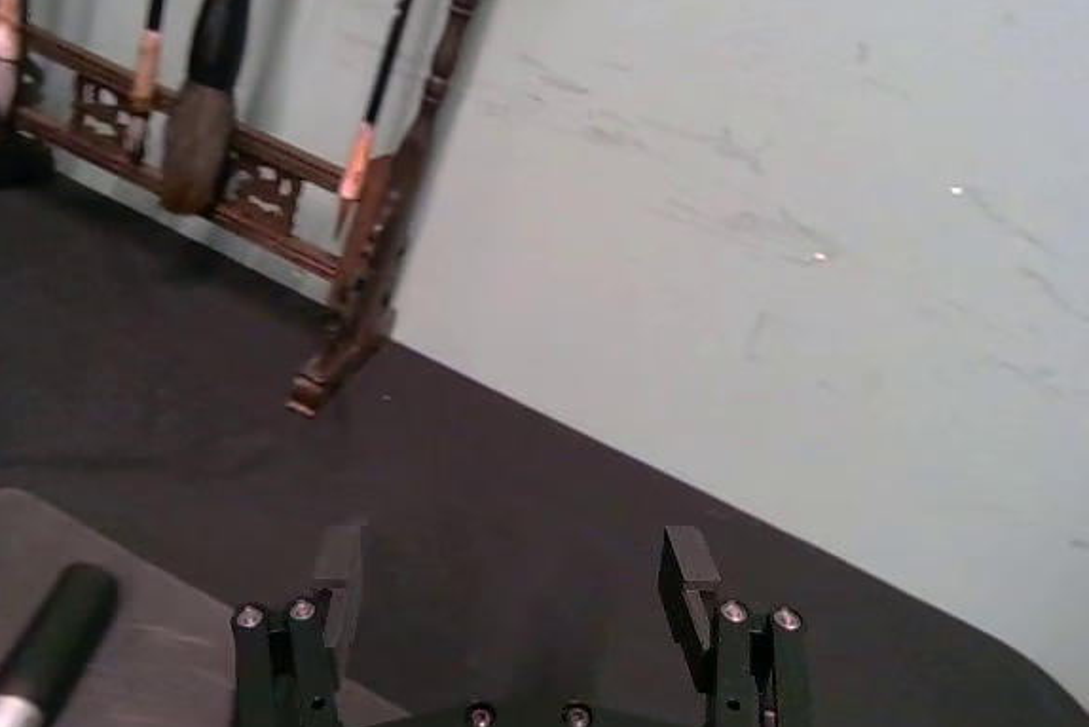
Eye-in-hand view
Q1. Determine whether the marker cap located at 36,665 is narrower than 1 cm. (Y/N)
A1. N

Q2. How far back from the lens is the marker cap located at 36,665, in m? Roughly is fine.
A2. 0.20 m

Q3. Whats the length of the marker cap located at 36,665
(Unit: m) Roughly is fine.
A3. 0.04 m

